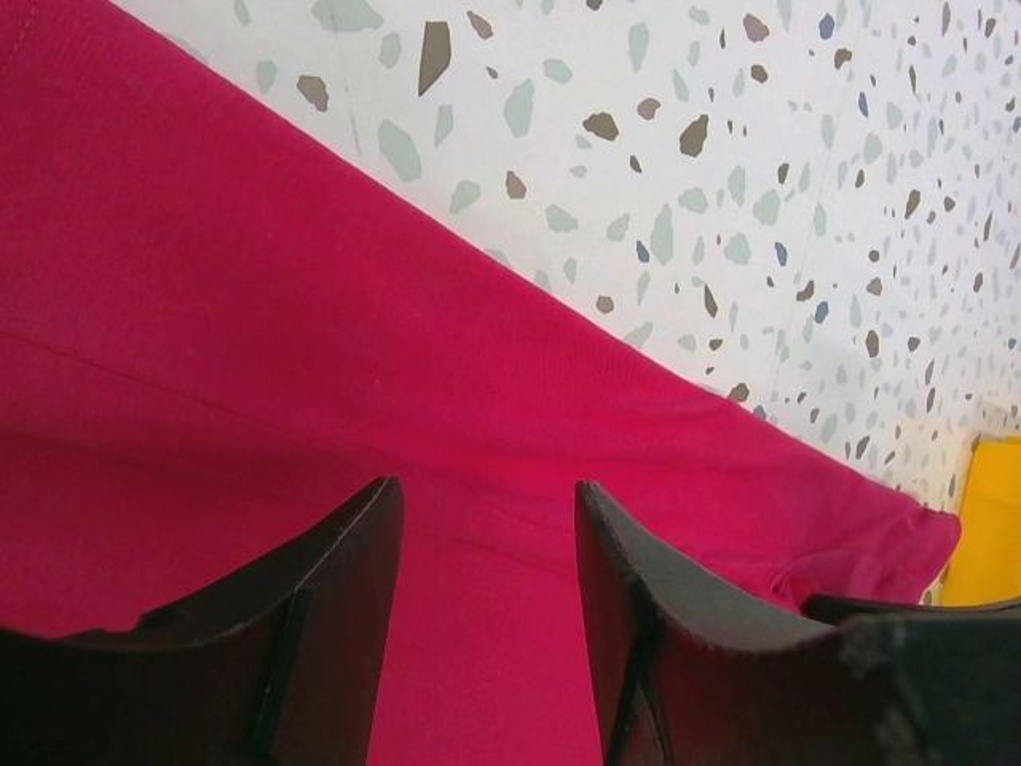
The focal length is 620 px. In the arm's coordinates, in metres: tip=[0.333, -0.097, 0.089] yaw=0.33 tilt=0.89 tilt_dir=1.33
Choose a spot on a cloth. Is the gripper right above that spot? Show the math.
Cloth: pixel (243, 335)
Going straight down, the gripper lands at: (368, 435)
Offset right in the image ≈ -0.039 m
Offset up in the image ≈ 0.034 m
Image right, in the arm's axes = (cos(yaw), sin(yaw)) = (cos(0.33), sin(0.33)) = (0.946, 0.324)
Image up, in the arm's axes = (-sin(yaw), cos(yaw)) = (-0.324, 0.946)
Move = offset right × image right + offset up × image up = -0.039 × (0.946, 0.324) + 0.034 × (-0.324, 0.946) = (-0.048, 0.020) m
Goal = tip + move = (0.333, -0.097) + (-0.048, 0.020) = (0.285, -0.077) m
Length of the move = √((-0.048)² + 0.020²) = 0.052 m
Lined up (within 0.02 m)? 0.052 ≥ 0.02, so no
